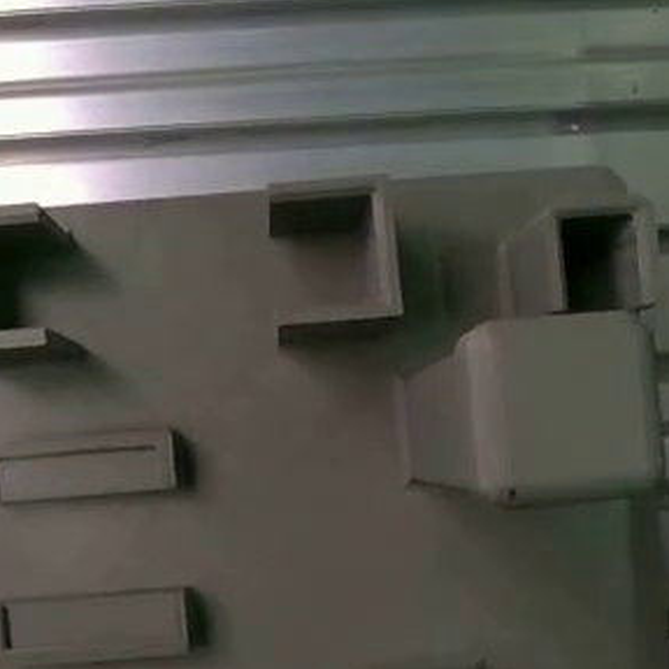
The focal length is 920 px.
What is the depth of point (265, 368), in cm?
27.7
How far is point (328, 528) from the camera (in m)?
0.28
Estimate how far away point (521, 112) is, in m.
0.29
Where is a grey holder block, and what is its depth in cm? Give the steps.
Pixel: (540, 407)
Edge pixels: (523, 318), (538, 503)
Size in the image = sqrt((538 - 523)^2 + (503 - 318)^2) = 186 px
True size: about 2.8 cm
Distance = focal length * true size / size in the image = 920 * 2.8 / 186 = 13.8 cm
